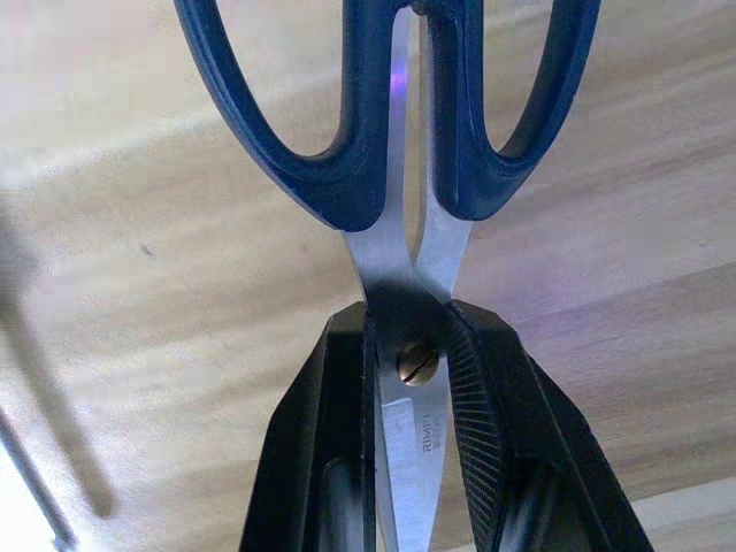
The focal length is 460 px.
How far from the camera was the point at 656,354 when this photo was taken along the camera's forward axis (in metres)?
0.13

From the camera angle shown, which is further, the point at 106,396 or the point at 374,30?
the point at 106,396

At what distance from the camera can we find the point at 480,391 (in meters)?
0.07

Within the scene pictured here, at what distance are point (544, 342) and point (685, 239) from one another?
0.05 m

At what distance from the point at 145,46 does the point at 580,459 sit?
0.507 ft

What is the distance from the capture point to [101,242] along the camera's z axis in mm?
140

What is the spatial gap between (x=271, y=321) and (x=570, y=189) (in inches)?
3.82

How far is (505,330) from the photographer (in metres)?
0.08

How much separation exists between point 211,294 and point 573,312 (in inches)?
4.28

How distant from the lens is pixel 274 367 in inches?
5.43

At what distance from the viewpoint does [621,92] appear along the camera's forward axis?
129 millimetres

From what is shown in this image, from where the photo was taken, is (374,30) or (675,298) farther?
(675,298)

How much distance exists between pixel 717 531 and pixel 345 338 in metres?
0.14

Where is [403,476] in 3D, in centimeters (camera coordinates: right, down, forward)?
(0.9, 4.8, 11.1)

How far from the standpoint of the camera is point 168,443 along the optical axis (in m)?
0.14

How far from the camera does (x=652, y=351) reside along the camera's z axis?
13.2 centimetres

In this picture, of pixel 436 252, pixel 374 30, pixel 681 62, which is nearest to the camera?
pixel 374 30

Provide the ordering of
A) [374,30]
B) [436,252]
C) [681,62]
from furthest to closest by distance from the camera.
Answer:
[681,62] → [436,252] → [374,30]

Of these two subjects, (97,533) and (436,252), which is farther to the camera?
(97,533)

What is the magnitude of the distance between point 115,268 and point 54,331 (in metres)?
0.03

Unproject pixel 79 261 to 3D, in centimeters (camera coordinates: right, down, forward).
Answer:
(-8.9, -0.6, 14.0)

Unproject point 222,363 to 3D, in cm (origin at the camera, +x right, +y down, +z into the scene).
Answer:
(-4.4, 2.6, 13.9)

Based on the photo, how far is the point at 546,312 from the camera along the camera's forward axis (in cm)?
13.3
